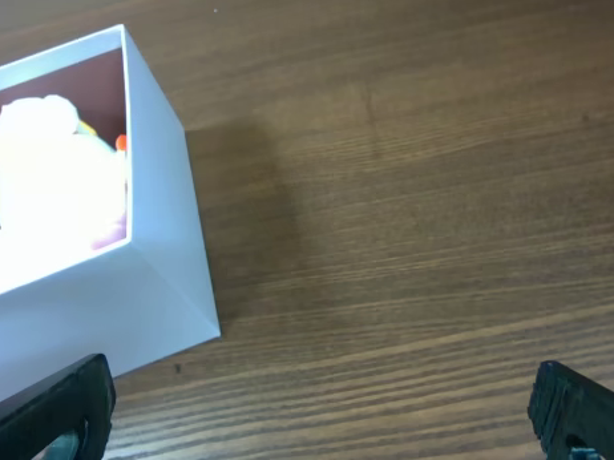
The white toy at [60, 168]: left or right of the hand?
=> left
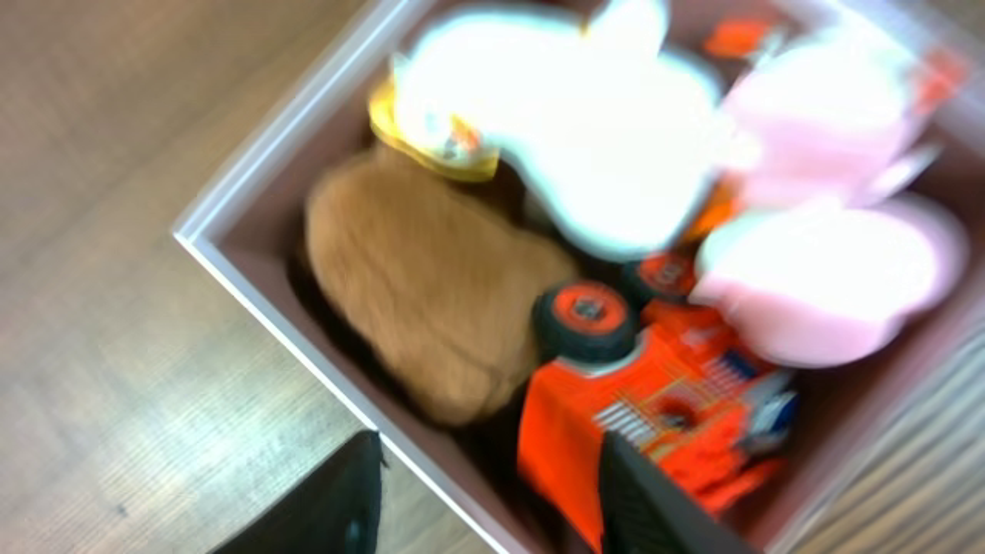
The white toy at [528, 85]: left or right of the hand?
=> right
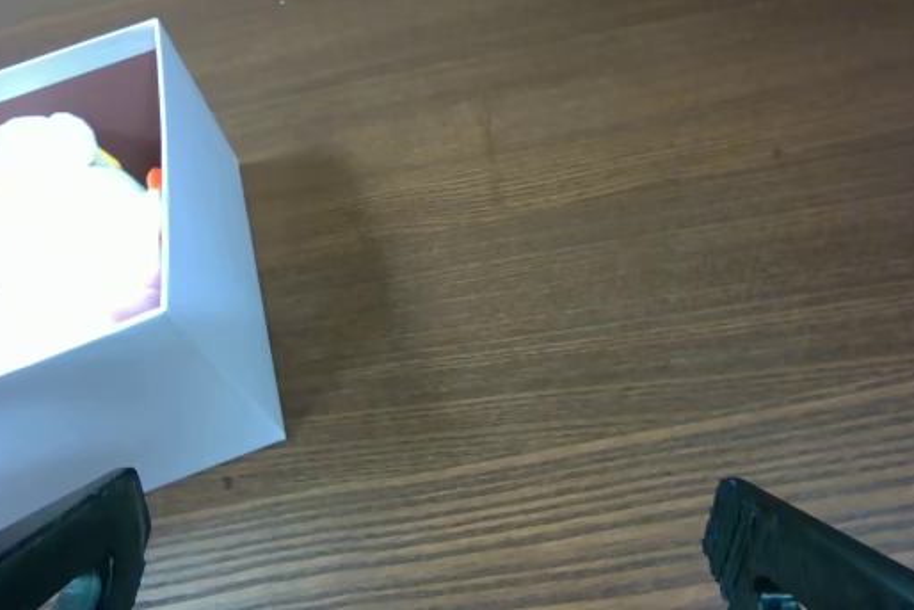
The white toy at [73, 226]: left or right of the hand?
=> left
